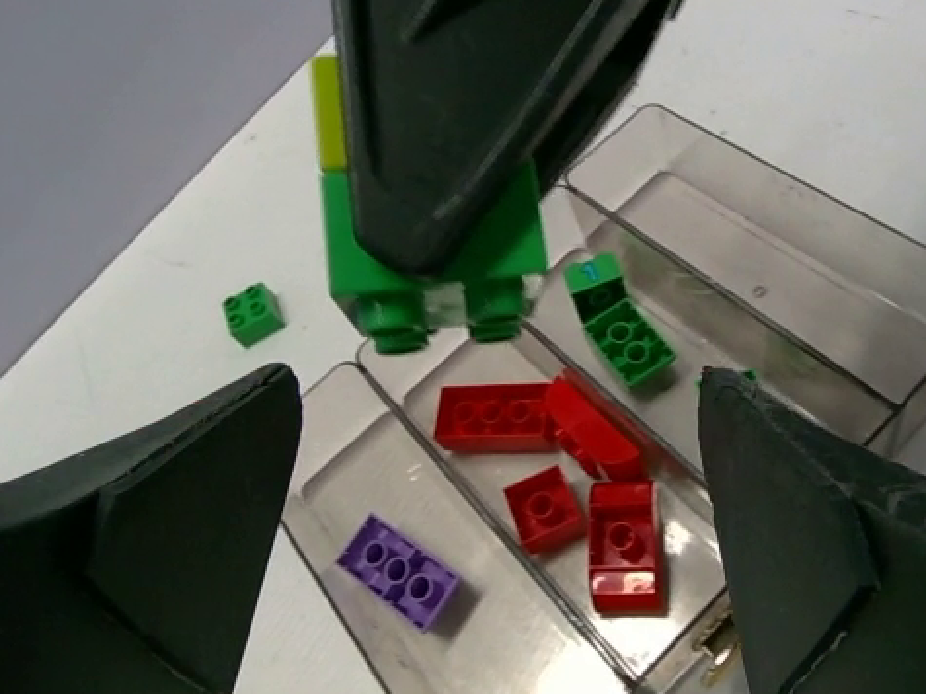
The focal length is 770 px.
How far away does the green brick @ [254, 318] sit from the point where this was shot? 51.4 cm
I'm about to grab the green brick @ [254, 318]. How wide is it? 3.5 cm
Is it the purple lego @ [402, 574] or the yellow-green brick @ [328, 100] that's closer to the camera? The yellow-green brick
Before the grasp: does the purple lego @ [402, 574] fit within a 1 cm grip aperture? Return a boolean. False
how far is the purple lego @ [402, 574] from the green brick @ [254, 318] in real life 21.2 cm
